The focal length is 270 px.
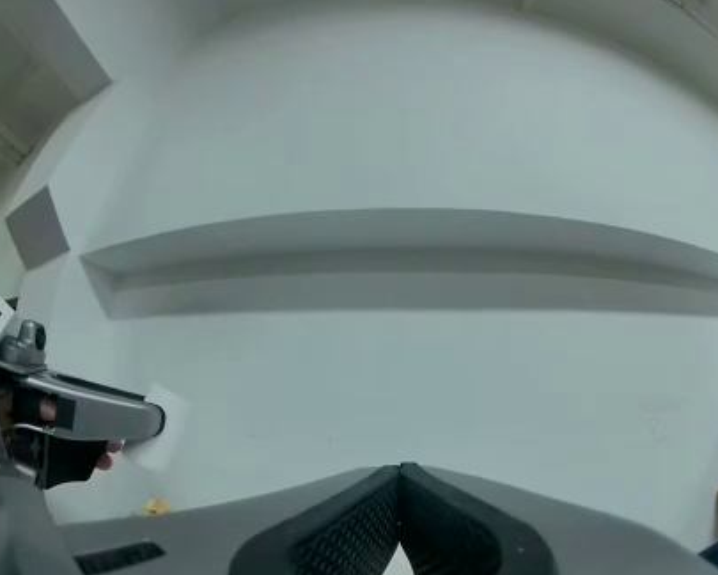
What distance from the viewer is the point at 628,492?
326mm

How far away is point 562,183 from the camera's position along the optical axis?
1.566ft

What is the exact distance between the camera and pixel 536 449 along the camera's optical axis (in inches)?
16.60

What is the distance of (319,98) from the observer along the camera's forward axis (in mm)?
670

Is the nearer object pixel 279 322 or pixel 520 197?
pixel 520 197

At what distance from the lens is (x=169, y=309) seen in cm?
67.3

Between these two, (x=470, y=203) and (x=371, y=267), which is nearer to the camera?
(x=470, y=203)

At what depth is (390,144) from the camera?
1.840 ft

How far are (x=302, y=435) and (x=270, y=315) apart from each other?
0.28m

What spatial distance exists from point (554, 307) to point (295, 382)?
622 mm

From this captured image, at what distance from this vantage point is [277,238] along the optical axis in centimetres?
61.2

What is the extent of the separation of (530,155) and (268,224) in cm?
59.0

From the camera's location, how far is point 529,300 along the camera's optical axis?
0.55 m

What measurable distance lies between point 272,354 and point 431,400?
0.36 meters

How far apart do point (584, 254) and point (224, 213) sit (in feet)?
2.81

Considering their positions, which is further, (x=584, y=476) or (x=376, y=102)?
(x=376, y=102)

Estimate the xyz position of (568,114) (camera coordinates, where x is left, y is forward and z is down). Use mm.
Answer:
(-558, 573, -520)

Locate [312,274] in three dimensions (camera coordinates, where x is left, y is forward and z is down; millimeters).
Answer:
(109, 643, -32)

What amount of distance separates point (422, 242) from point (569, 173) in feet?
1.25

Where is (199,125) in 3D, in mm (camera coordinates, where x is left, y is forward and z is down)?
(479, 719, -491)

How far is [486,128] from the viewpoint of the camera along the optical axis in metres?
0.56
